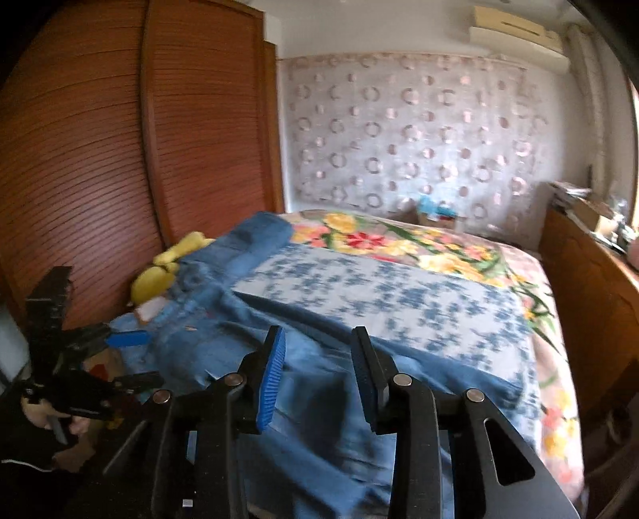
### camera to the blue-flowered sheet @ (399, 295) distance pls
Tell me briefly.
It's about 40.0 cm away.

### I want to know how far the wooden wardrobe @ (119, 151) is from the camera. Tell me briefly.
It's 62.1 cm away.

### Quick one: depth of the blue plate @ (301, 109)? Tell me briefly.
I don't see the blue plate anywhere in the frame.

